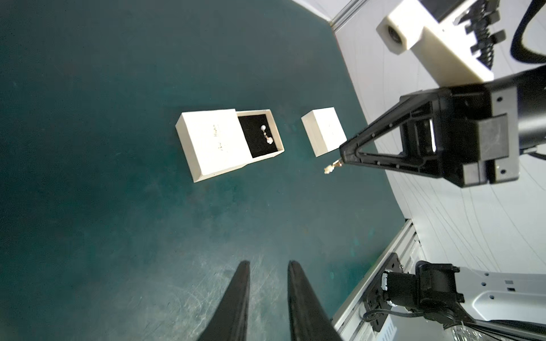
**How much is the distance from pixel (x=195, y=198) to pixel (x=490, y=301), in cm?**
48.8 cm

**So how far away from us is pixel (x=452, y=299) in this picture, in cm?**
34.0 cm

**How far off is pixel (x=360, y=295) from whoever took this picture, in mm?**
388 mm

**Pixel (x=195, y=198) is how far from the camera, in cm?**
24.7 cm

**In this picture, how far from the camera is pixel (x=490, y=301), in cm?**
31.0 cm

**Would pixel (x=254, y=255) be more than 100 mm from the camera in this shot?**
yes

